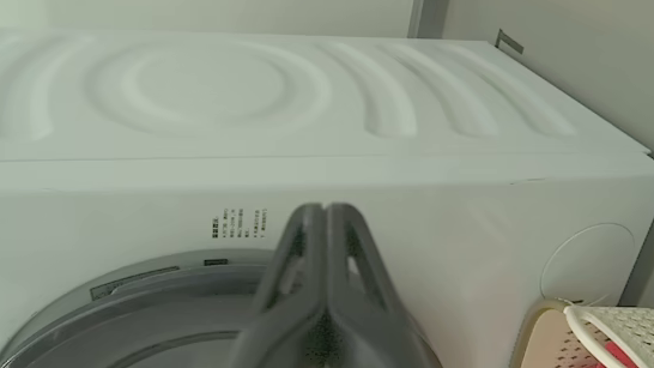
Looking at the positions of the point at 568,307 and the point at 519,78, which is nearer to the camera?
the point at 568,307

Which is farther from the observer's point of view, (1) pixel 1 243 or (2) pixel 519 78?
(2) pixel 519 78

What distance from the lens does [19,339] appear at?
45.1 centimetres

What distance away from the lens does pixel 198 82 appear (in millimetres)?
630

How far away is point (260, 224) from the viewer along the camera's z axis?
0.47 metres

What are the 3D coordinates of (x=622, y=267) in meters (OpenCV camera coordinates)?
(0.274, 0.078, 0.565)

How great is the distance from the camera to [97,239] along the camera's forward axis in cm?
44.9

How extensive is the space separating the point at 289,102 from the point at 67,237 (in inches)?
10.29

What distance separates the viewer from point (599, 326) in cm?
50.4

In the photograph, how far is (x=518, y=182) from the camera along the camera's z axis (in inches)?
19.81

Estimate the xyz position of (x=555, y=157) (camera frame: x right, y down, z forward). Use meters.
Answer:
(0.207, -0.024, 0.551)

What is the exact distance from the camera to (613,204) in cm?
53.0

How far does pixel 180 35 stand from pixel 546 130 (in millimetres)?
462

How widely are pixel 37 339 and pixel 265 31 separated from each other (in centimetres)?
70.0

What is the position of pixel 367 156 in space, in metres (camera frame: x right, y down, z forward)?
(0.033, -0.024, 0.517)

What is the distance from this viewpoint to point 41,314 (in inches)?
18.10

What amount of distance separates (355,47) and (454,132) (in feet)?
0.88

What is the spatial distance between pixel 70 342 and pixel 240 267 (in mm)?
141

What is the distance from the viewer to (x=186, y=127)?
53.0 cm

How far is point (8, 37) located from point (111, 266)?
403mm
